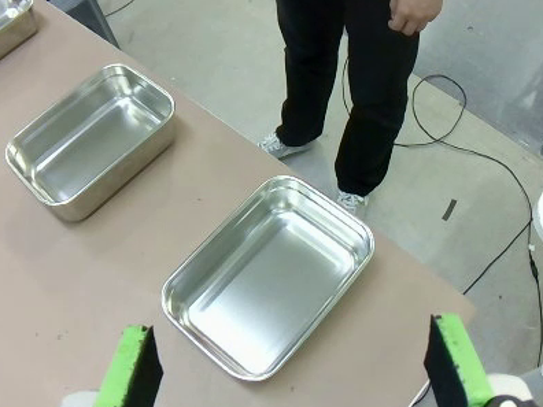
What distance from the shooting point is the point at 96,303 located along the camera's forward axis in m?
0.475

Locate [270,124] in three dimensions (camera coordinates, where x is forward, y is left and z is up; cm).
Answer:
(173.9, 0.2, 28.2)

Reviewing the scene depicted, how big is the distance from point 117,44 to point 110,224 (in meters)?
1.690

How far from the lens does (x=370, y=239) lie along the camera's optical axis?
0.444 meters

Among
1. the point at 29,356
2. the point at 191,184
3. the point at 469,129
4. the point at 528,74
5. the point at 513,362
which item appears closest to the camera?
the point at 29,356

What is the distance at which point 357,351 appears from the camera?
45.0 cm

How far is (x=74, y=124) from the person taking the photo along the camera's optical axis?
570 millimetres

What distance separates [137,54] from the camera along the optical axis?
1.947 meters

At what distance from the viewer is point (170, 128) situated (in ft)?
1.764

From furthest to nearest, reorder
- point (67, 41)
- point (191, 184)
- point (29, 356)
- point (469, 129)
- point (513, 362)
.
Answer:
point (469, 129), point (513, 362), point (67, 41), point (191, 184), point (29, 356)

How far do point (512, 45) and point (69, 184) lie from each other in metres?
2.021

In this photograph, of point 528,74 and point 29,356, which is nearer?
point 29,356

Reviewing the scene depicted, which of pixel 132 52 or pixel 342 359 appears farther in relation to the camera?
pixel 132 52

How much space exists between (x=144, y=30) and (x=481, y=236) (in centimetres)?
159.0

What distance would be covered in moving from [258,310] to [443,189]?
1.262 metres

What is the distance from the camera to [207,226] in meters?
0.517

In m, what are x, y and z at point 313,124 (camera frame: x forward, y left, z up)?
(1.529, -0.131, 0.249)

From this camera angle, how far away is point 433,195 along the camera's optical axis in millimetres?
1571

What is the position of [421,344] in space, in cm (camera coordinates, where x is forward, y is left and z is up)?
(45.2, -14.6, -13.7)

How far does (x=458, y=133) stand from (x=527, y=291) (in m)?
0.617

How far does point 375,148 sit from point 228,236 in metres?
0.911

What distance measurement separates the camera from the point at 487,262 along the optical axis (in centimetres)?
145.5
